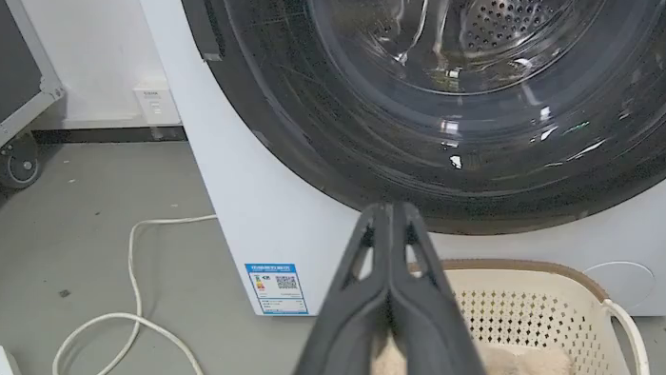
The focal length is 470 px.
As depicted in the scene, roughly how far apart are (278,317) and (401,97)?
42.3cm

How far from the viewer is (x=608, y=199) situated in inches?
16.65

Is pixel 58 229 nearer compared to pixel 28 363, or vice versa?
pixel 28 363

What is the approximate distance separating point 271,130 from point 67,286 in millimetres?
641

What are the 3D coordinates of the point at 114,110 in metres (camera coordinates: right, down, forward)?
(-0.536, -0.189, 1.237)

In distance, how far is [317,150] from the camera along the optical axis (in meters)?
0.459

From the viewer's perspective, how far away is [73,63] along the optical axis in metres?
1.171

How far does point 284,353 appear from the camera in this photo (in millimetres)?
685

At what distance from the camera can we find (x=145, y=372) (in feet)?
2.329

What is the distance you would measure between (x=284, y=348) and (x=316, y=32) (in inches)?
18.09

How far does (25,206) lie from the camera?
1.132 metres

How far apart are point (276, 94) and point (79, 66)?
931 mm

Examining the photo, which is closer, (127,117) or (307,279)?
(307,279)

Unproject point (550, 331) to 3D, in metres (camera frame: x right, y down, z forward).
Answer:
(0.272, 0.184, 0.554)

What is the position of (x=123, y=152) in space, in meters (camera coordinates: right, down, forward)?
(-0.522, -0.086, 1.252)

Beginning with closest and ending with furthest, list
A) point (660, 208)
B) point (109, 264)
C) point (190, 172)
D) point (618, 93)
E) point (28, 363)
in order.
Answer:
point (618, 93), point (660, 208), point (28, 363), point (109, 264), point (190, 172)

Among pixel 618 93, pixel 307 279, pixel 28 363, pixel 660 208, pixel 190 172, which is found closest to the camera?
pixel 618 93

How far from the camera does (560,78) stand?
0.441 meters

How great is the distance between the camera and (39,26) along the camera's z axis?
1.123 meters

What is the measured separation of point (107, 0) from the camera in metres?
1.057

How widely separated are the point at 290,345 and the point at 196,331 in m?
0.157

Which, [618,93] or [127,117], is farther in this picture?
[127,117]

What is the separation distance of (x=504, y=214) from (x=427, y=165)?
94 millimetres
